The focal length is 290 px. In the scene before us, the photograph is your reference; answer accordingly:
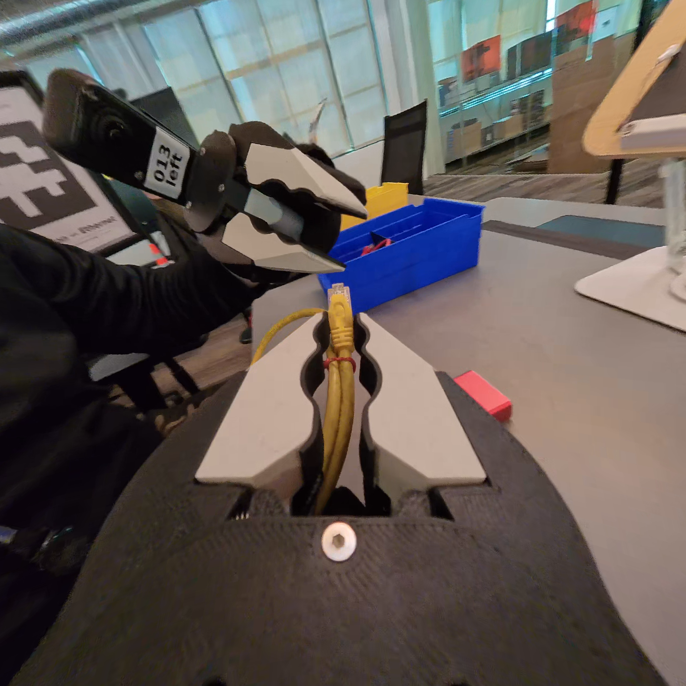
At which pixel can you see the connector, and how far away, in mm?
(337,291), 151 mm

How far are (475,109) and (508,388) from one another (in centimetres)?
577.2

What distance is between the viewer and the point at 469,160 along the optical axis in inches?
191.06

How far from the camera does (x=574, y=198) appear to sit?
7.772 ft

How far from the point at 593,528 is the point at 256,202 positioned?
0.332 m

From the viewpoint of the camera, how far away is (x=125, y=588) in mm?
45

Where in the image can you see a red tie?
(339, 361)

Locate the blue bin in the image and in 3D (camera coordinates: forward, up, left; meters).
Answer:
[419,259], at (0.494, 0.143, -0.132)

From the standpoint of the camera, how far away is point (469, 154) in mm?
4637

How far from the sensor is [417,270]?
506 millimetres

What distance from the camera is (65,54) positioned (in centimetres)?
344.5

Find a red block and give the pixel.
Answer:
[482, 395]

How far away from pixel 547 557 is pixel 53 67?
5.926 metres

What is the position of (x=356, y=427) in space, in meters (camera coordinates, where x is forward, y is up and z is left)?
(0.324, -0.095, -0.015)

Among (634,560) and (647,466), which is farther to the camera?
(647,466)

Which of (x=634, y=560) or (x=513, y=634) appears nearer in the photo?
(x=513, y=634)

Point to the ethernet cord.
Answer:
[337,408]

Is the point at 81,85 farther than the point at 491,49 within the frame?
No

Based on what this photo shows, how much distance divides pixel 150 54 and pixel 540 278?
218.14 inches

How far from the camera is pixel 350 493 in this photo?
0.259 metres

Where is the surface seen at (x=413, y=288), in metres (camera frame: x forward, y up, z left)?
(0.529, 0.101, -0.129)

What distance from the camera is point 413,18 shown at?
3961 millimetres
